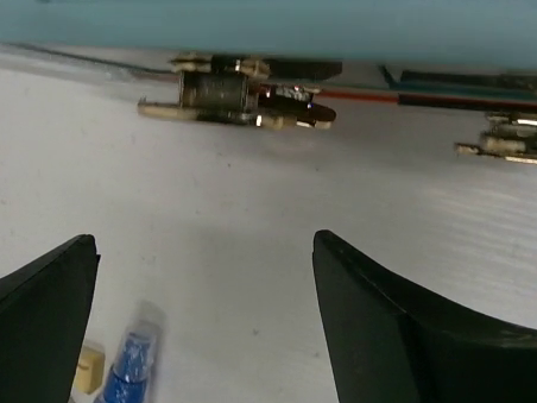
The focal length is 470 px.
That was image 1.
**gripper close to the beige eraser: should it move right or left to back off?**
right

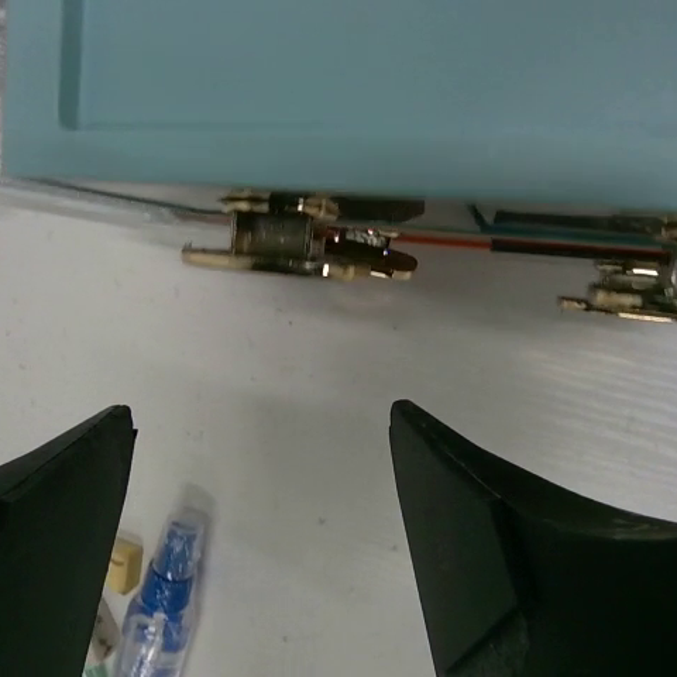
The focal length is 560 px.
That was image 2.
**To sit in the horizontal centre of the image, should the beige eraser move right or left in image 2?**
right

